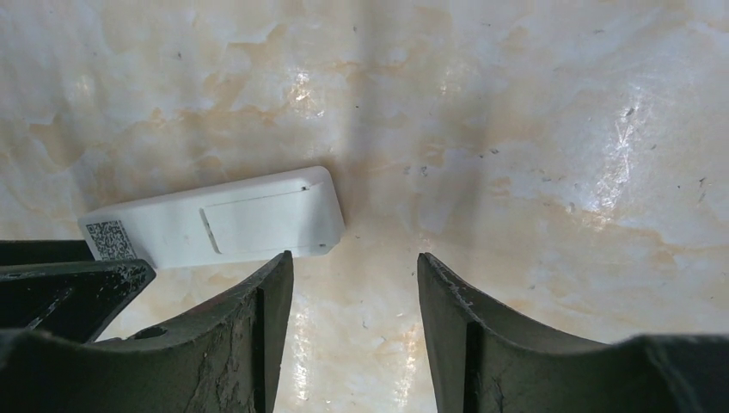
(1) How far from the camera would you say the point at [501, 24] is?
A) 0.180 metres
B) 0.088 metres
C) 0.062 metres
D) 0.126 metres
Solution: D
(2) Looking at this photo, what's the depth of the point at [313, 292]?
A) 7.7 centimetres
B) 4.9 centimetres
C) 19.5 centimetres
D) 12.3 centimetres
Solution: C
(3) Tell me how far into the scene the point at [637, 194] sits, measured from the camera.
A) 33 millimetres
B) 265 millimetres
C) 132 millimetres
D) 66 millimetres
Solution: C
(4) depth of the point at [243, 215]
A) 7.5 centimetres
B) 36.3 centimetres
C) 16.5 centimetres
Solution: C
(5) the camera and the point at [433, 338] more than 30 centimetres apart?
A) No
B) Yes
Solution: A
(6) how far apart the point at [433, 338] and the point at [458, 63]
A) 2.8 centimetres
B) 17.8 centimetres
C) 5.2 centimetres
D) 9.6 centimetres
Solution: D
